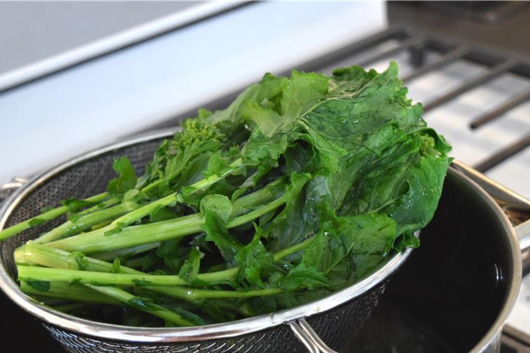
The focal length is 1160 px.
Can you tell how far the metal grate bar at x=473, y=84 is from the camera (centimeters)?

79.8 cm

Distance of the strainer rim at x=154, y=333 relative to the green leafy vegetable at x=251, y=206 (centimeters)?

7.6 cm

